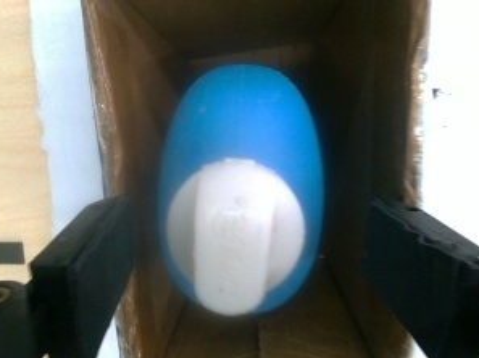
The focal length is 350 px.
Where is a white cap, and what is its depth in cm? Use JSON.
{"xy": [234, 213], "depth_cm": 6.0}
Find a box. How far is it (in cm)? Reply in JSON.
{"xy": [344, 45], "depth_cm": 16.1}
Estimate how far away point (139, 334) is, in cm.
11.0
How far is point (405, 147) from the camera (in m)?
0.10
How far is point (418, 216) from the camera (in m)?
0.08
